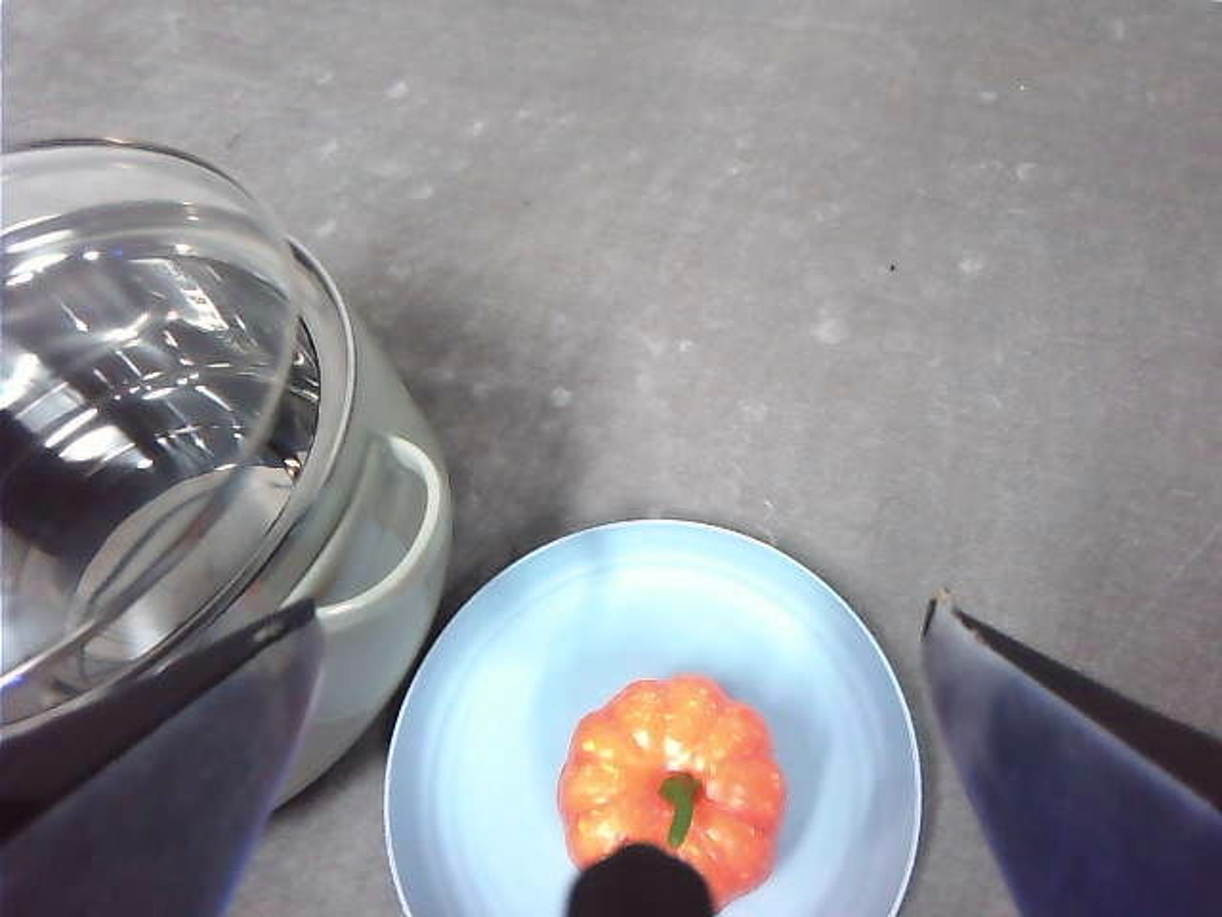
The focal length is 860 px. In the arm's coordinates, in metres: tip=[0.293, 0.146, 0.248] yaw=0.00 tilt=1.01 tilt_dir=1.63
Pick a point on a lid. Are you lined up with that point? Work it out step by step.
Lid: at (159, 371)
Going straight down, the gripper lands at: (672, 902)
Offset right in the image ≈ -0.223 m
Offset up in the image ≈ 0.204 m
Image right, in the arm's axes = (cos(yaw), sin(yaw)) = (cos(0.00), sin(0.00)) = (1.000, 0.000)
Image up, in the arm's axes = (-sin(yaw), cos(yaw)) = (0.000, 1.000)
Move = offset right × image right + offset up × image up = -0.223 × (1.000, 0.000) + 0.204 × (0.000, 1.000) = (-0.223, 0.204) m
Target = tip + move = (0.293, 0.146) + (-0.223, 0.204) = (0.070, 0.350) m
Length of the move = √((-0.223)² + 0.204²) = 0.302 m
Lined up (within 0.02 m)? 0.302 ≥ 0.02, so no
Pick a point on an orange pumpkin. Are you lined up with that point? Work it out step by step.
Orange pumpkin: at (673, 768)
Going straight down, the gripper lands at: (672, 902)
Offset right in the image ≈ 0.003 m
Offset up in the image ≈ 0.030 m
Image right, in the arm's axes = (cos(yaw), sin(yaw)) = (cos(0.00), sin(0.00)) = (1.000, 0.000)
Image up, in the arm's axes = (-sin(yaw), cos(yaw)) = (0.000, 1.000)
Move = offset right × image right + offset up × image up = 0.003 × (1.000, 0.000) + 0.030 × (0.000, 1.000) = (0.003, 0.030) m
Target = tip + move = (0.293, 0.146) + (0.003, 0.030) = (0.296, 0.176) m
Length of the move = √(0.003² + 0.030²) = 0.030 m
Lined up (within 0.02 m)? 0.030 ≥ 0.02, so no
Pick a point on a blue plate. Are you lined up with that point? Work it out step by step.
Blue plate: at (608, 606)
Going straight down, the gripper lands at: (672, 902)
Offset right in the image ≈ -0.025 m
Offset up in the image ≈ 0.114 m
Image right, in the arm's axes = (cos(yaw), sin(yaw)) = (cos(0.00), sin(0.00)) = (1.000, 0.000)
Image up, in the arm's axes = (-sin(yaw), cos(yaw)) = (0.000, 1.000)
Move = offset right × image right + offset up × image up = -0.025 × (1.000, 0.000) + 0.114 × (0.000, 1.000) = (-0.025, 0.114) m
Target = tip + move = (0.293, 0.146) + (-0.025, 0.114) = (0.268, 0.260) m
Length of the move = √((-0.025)² + 0.114²) = 0.117 m
Lined up (within 0.02 m)? 0.117 ≥ 0.02, so no
